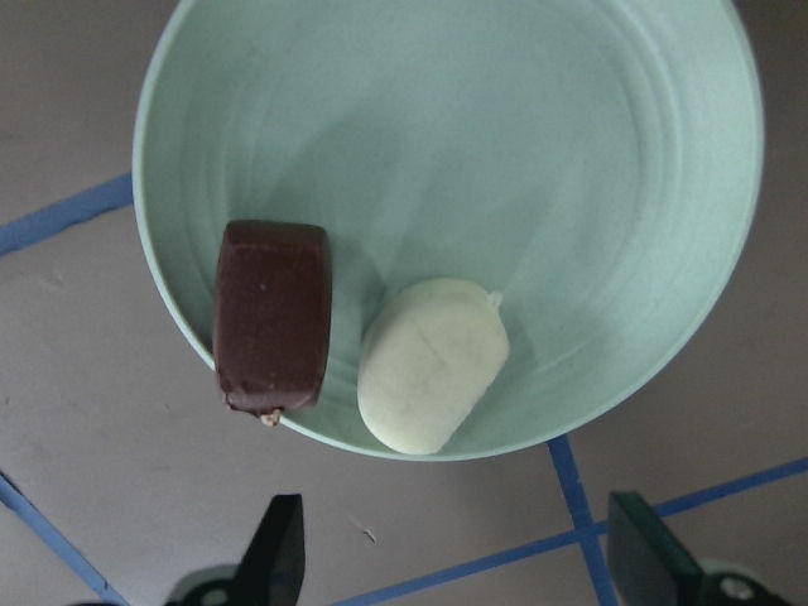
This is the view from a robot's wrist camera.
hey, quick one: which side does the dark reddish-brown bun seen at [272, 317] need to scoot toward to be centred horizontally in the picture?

right

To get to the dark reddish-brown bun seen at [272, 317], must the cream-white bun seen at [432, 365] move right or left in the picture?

left

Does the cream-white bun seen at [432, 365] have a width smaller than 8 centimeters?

yes

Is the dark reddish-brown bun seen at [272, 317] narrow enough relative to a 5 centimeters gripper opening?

yes

